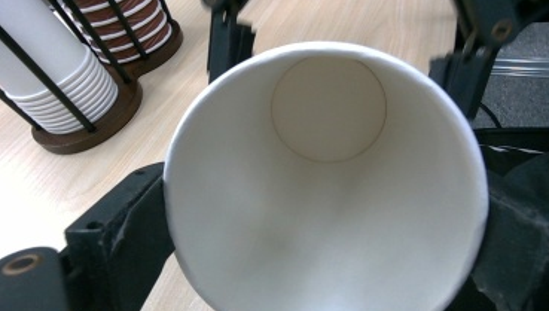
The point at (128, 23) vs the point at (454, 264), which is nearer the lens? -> the point at (454, 264)
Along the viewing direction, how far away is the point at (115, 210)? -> 7.1 cm
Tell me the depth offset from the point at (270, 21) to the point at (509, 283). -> -28.7 cm
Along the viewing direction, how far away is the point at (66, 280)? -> 6.1 cm
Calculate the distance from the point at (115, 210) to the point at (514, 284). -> 8.5 cm
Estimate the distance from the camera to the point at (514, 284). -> 6.5 cm
